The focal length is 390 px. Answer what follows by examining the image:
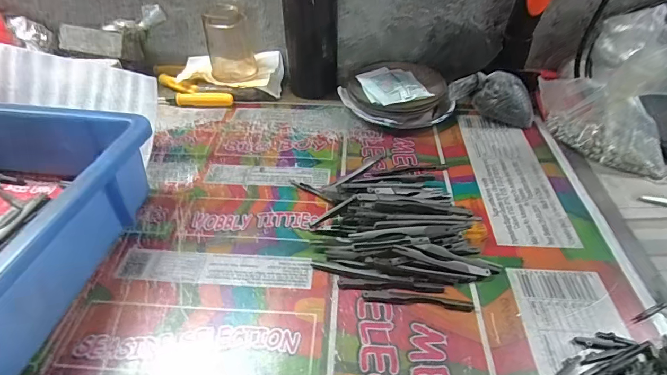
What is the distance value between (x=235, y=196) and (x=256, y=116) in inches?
5.69

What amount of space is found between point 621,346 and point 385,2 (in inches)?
17.09

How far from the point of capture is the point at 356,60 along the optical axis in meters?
0.548

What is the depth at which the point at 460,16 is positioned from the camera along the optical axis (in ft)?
1.649

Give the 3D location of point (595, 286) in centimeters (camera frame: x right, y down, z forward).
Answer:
(20.0, 7.6, 29.8)

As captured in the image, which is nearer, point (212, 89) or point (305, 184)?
point (305, 184)

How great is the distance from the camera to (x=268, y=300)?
0.289 metres

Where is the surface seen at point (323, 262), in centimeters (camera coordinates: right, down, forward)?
(-0.8, 6.0, 30.9)

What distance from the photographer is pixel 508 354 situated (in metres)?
0.260

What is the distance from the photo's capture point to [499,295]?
0.961 ft

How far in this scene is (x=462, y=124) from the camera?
465 mm

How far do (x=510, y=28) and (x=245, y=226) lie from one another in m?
0.392

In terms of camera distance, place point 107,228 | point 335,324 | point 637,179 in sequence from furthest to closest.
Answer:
point 637,179 > point 107,228 > point 335,324

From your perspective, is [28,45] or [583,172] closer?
[583,172]

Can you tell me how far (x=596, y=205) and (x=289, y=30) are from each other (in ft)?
1.228

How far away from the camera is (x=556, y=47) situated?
1.688ft

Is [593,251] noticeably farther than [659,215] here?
No

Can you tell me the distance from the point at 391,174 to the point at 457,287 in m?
0.138

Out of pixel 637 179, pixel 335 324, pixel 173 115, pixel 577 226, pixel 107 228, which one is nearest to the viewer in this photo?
pixel 335 324

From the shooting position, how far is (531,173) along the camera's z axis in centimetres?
39.6

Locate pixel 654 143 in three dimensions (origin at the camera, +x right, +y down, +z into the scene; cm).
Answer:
(32.0, -4.4, 39.0)

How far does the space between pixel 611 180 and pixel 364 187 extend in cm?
25.6

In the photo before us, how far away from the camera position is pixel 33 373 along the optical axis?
0.248 meters
